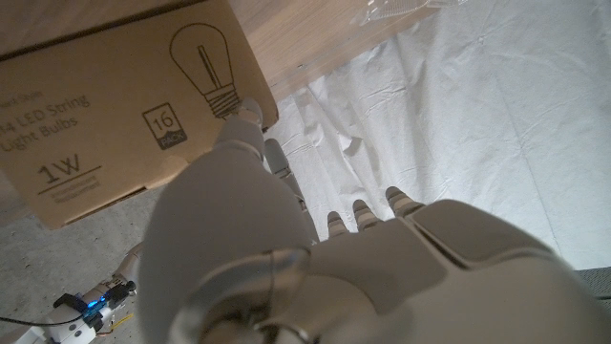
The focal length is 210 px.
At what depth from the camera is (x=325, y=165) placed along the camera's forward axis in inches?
29.69

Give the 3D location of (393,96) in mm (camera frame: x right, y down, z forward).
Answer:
(255, -229, 617)

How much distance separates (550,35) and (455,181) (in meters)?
0.35

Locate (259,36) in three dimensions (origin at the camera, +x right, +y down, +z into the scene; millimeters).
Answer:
(-49, -137, 217)

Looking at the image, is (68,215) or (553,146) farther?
(553,146)

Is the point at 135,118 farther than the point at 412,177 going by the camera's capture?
No

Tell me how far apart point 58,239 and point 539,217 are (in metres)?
1.38

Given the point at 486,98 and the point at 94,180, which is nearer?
the point at 94,180

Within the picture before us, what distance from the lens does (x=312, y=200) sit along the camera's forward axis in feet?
2.67

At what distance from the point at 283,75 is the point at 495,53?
522 mm

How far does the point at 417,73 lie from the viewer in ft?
1.90

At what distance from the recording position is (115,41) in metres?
0.12

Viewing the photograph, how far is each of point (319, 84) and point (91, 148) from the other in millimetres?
638

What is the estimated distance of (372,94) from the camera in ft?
2.07

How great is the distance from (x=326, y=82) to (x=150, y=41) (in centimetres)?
60.5

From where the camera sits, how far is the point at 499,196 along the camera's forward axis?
599 millimetres

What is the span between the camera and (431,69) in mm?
563

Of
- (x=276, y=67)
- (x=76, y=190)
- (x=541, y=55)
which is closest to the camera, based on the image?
(x=76, y=190)

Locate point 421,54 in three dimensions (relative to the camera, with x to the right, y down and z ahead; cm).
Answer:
(30.6, -31.2, 56.3)

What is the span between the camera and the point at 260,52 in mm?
252

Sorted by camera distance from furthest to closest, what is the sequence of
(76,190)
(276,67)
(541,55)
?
(541,55) > (276,67) > (76,190)

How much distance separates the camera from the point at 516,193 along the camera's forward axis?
0.58 metres

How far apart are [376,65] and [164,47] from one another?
0.61m
